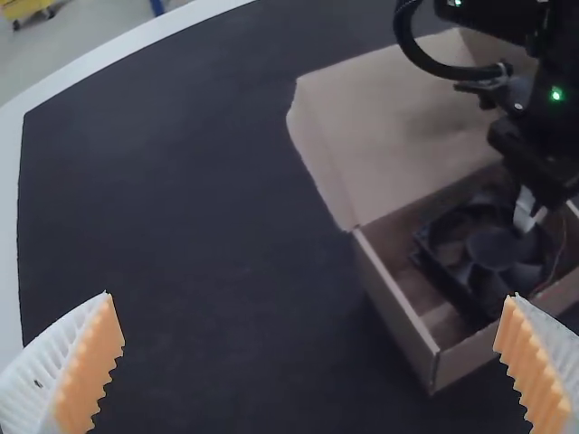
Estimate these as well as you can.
Order the spot at pixel (365,408) and the spot at pixel (144,312) by distance to the camera: which is closest?
Answer:
the spot at pixel (365,408)
How far apart are the spot at pixel (92,23) and the spot at pixel (11,359) in real space, point to point? In mm, please.
Answer:
3388 millimeters
Would the spot at pixel (92,23) be farther from the viewpoint than the spot at pixel (402,101)? Answer yes or no.
Answer:
yes
Tell me: the spot at pixel (11,359) or the spot at pixel (451,96), which is nearer the camera?
Answer:
the spot at pixel (451,96)
